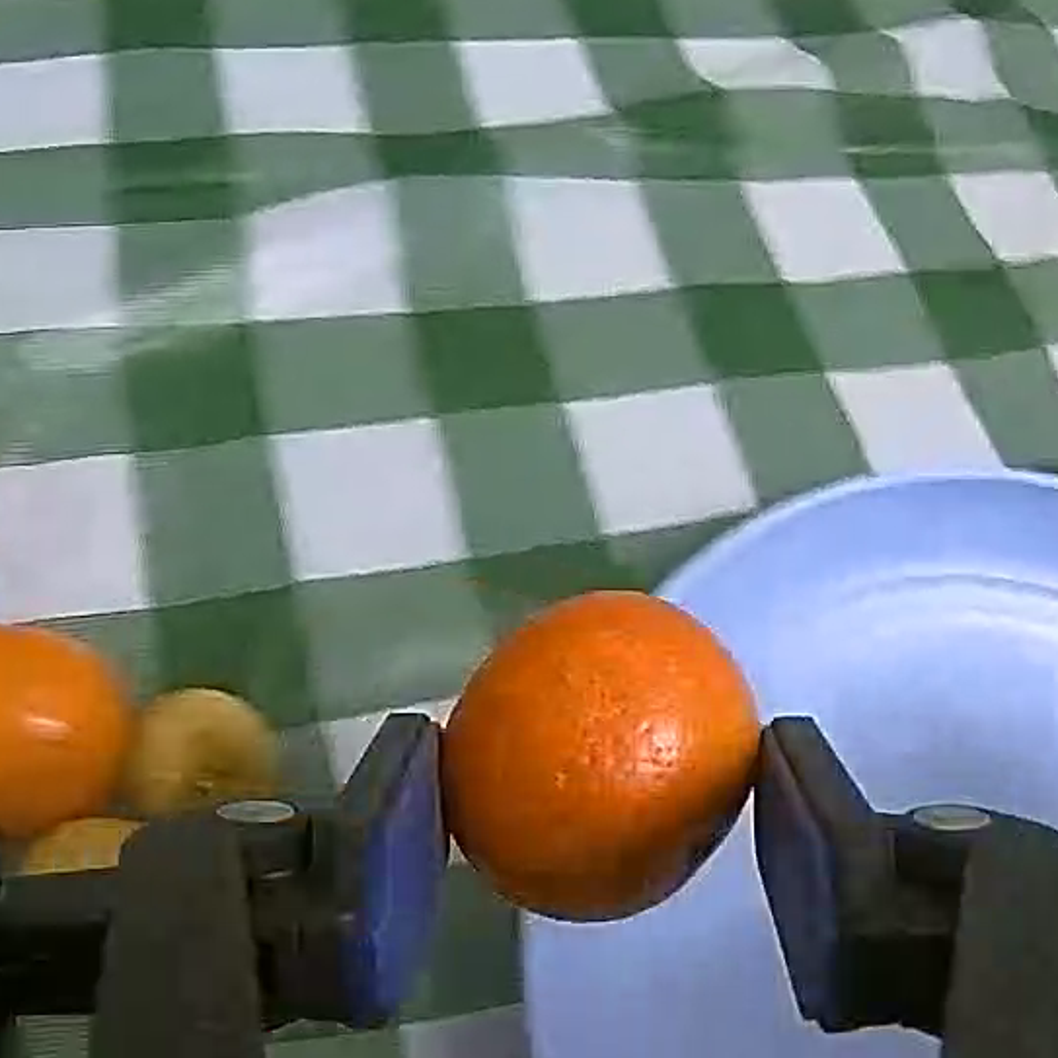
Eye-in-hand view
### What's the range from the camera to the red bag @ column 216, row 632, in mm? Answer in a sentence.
I can't answer that: there isn't a red bag in the photo.

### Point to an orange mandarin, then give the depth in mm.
column 603, row 753, 140 mm

